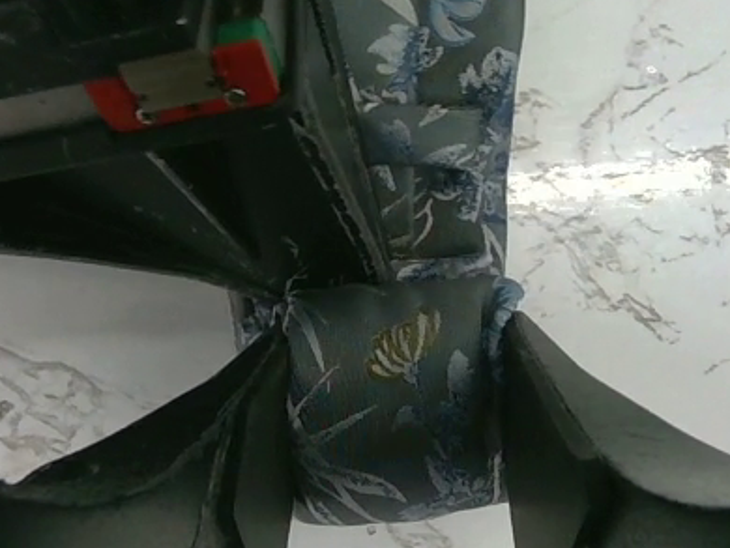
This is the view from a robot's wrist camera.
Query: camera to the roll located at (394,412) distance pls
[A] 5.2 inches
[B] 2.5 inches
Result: A
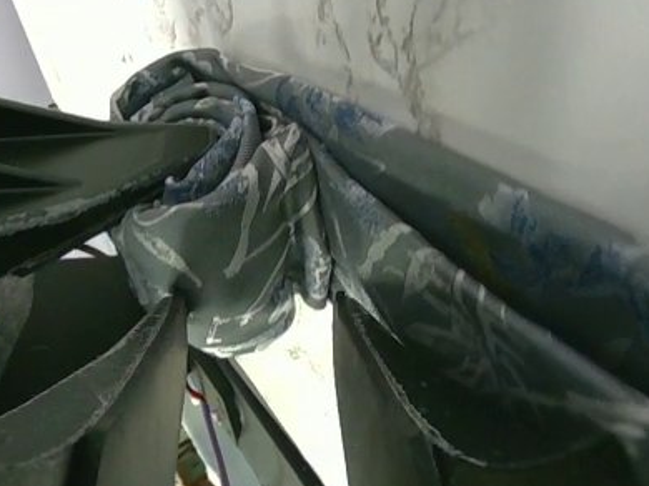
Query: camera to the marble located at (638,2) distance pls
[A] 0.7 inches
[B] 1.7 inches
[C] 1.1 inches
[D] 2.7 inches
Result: D
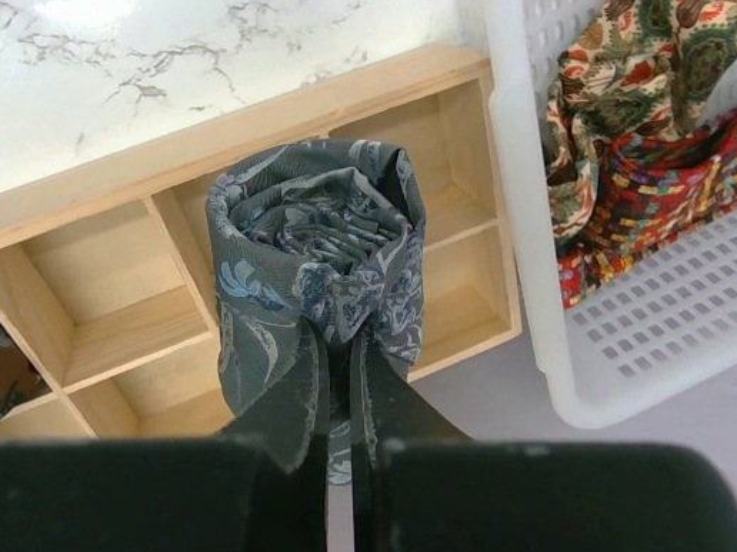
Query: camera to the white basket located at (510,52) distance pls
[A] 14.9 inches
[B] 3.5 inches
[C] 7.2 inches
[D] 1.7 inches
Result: C
